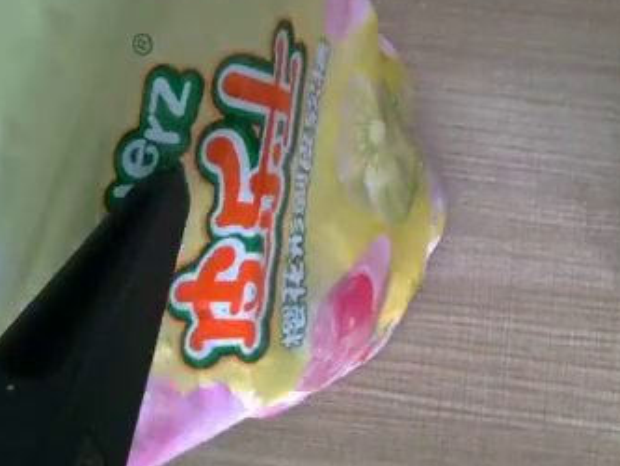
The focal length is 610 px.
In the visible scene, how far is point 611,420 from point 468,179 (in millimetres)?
114

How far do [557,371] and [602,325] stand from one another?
1.04 inches

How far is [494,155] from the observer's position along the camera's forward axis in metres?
0.252

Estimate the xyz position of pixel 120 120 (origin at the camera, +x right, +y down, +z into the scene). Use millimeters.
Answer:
(-33, -20, 109)

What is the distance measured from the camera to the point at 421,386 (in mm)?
254

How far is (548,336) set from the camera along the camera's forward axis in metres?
0.243

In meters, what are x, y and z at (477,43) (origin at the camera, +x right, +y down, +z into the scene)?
(0.072, -0.082, 0.255)

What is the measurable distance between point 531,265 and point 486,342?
0.121ft

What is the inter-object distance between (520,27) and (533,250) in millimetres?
96

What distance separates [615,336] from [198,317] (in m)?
0.182

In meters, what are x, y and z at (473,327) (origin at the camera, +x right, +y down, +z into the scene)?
(0.068, 0.039, 0.250)

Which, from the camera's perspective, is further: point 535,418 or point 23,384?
point 535,418

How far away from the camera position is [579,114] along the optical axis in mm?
244

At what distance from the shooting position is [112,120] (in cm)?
10.9

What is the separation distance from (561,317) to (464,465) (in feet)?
0.238

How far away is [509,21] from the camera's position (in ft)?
0.825

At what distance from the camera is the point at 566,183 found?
0.244 meters

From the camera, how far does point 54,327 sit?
0.279 ft

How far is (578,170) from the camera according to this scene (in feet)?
0.797
